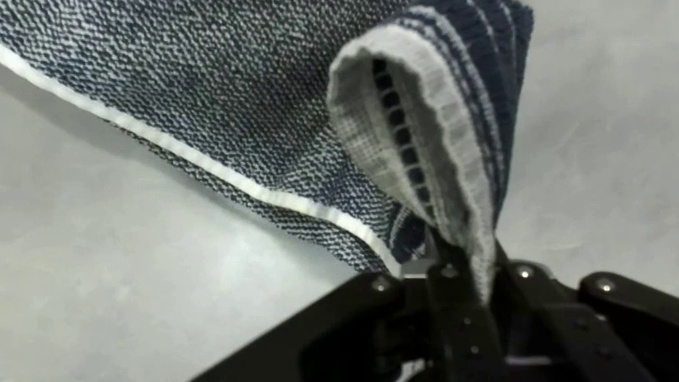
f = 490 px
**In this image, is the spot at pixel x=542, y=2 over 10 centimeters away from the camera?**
Yep.

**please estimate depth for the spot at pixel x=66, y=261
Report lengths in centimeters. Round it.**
Approx. 28 centimeters.

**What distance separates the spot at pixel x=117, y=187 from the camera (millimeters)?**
Approx. 270 millimeters.

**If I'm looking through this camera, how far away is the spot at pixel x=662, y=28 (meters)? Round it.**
Approx. 0.28 meters.

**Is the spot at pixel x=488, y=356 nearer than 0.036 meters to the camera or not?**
Nope.

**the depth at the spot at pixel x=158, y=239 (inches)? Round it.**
Approx. 11 inches.

